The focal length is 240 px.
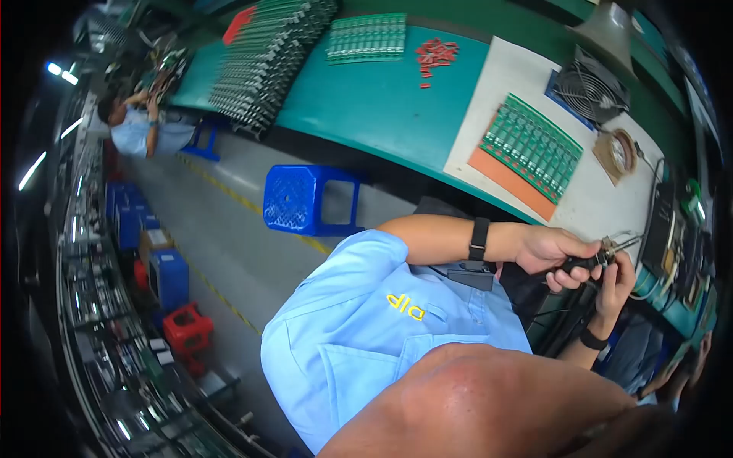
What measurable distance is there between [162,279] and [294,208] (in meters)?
1.771

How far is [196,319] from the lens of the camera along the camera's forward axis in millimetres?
1580

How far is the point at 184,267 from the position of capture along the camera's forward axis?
171.3 centimetres

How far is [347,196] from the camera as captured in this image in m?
1.239

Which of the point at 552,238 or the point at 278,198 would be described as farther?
the point at 278,198

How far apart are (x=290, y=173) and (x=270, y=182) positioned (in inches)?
4.06

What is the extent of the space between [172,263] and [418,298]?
7.999ft

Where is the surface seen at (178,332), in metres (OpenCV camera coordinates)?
(-1.617, 0.886, 1.294)

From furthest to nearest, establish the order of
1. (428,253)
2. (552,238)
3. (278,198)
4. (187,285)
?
(187,285) → (278,198) → (428,253) → (552,238)

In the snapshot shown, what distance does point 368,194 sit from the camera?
1.204 meters

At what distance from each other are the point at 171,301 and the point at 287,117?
7.320 feet

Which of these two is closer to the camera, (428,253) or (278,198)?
(428,253)

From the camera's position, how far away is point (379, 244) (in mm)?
329

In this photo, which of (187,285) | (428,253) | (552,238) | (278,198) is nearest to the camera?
(552,238)

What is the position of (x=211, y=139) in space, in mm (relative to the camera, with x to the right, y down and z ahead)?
(-1265, -677, 1430)

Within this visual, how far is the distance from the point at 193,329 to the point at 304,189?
1789 mm

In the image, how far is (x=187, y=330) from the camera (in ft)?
4.574

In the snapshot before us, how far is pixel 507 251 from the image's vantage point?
11.74 inches

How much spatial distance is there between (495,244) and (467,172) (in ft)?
0.405

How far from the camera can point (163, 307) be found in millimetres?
1462

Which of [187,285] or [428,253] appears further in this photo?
[187,285]

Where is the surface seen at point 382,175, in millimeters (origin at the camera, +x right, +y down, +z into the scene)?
(48, -257, 1172)

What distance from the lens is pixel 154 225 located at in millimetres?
1592
